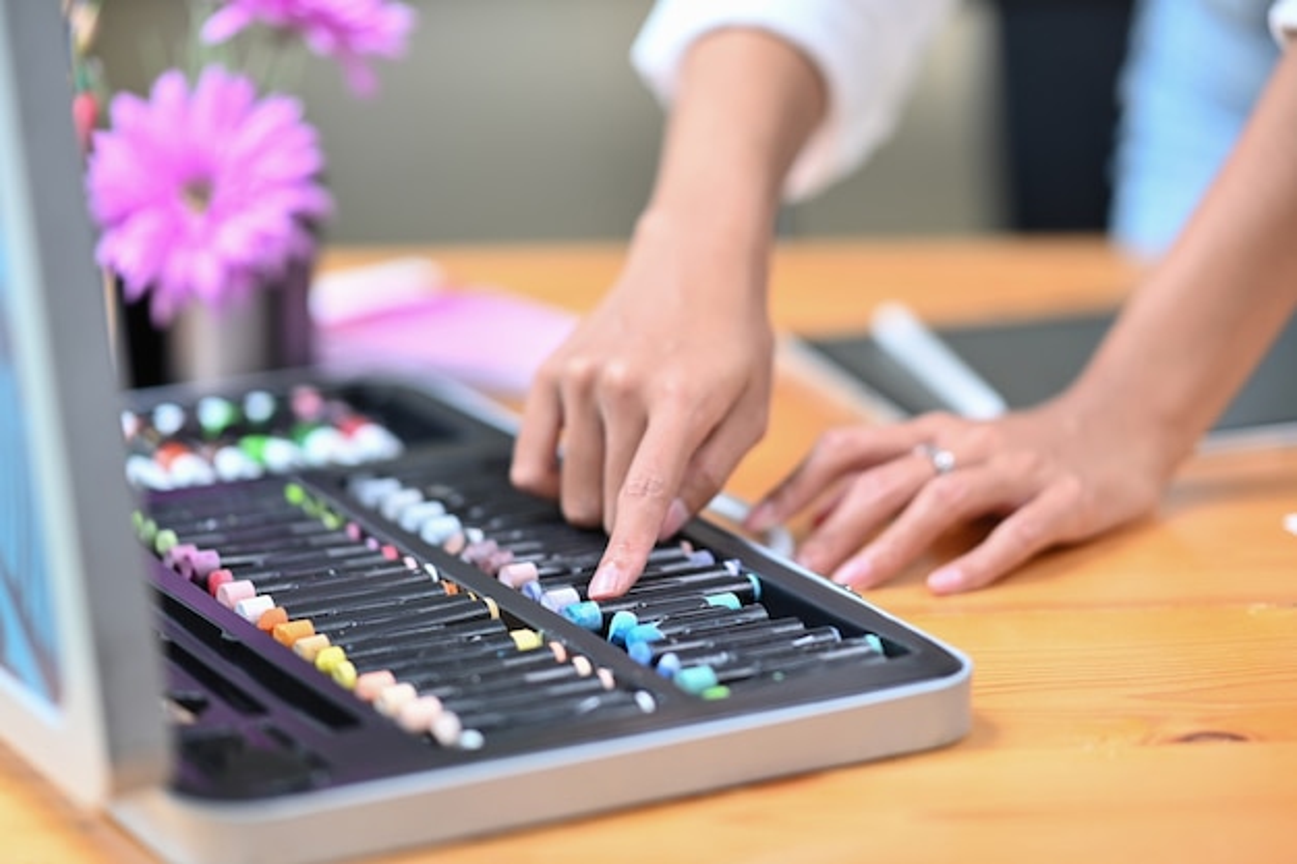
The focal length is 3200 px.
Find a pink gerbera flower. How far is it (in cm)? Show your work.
Position in the image: (204, 191)
Edges: (110, 270), (301, 108)
Span in pixels = √((301 − 110)² + (270 − 108)²) = 250 px
Physical span ≈ 11.7 cm
Depth = focal length × physical span / span in pixels = 3200 × 11.7 / 250 = 149.8 cm
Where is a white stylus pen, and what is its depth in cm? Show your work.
Position in the image: (933, 363)
Edges: (875, 311), (997, 415)
Span in pixels = √((997 − 875)² + (415 − 311)²) = 160 px
Physical span ≈ 7.8 cm
Depth = focal length × physical span / span in pixels = 3200 × 7.8 / 160 = 156.0 cm
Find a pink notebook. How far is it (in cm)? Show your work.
Position in the image: (434, 326)
Edges: (313, 309), (558, 342)
Span in pixels = √((558 − 313)² + (342 − 309)²) = 247 px
Physical span ≈ 13.0 cm
Depth = focal length × physical span / span in pixels = 3200 × 13.0 / 247 = 168.4 cm
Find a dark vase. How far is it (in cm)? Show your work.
Position in the image: (220, 336)
Edges: (119, 357), (309, 318)
Span in pixels = √((309 − 119)² + (357 − 318)²) = 194 px
Physical span ≈ 9.4 cm
Depth = focal length × physical span / span in pixels = 3200 × 9.4 / 194 = 155.1 cm
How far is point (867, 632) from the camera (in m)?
1.136
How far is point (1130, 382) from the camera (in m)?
1.341
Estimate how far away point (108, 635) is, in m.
0.975
